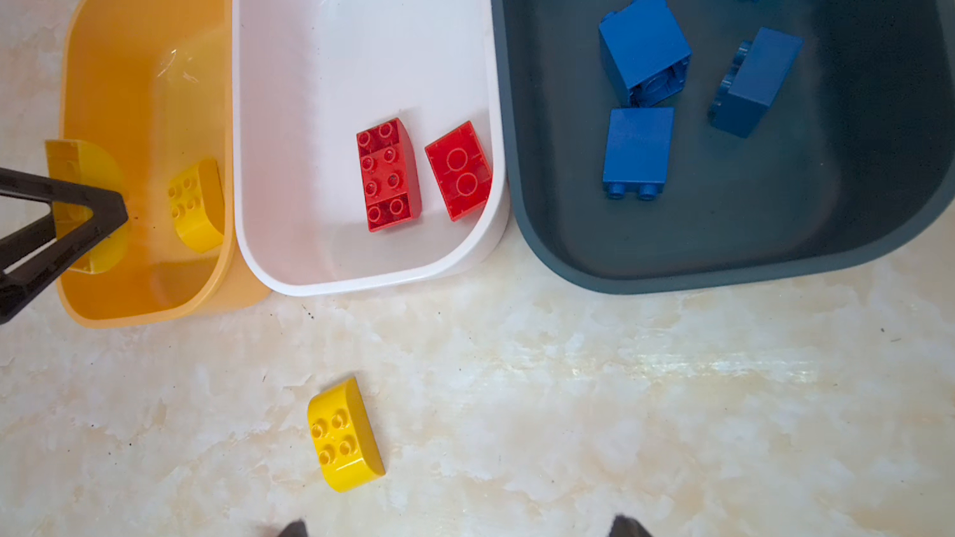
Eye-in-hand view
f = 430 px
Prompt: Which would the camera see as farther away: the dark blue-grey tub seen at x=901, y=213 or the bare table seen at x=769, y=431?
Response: the bare table

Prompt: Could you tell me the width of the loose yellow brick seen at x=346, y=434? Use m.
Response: 0.04m

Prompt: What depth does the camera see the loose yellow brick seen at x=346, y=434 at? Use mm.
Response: 269mm

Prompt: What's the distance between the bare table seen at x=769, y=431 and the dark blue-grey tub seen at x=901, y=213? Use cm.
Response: 11cm

